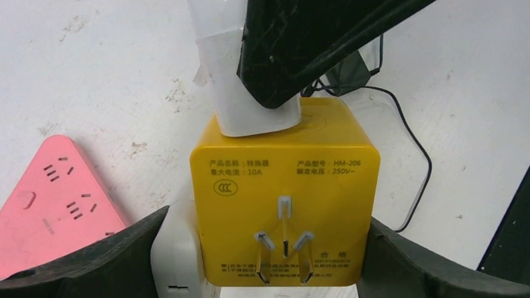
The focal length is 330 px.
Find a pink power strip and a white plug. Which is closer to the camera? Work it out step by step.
Pink power strip: at (60, 213), depth ≈ 28.5 cm
White plug: at (189, 296), depth ≈ 11.6 cm
Comparison: 11.6 < 28.5
Answer: white plug
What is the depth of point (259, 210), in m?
0.106
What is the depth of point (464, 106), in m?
0.348
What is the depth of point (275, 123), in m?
0.098
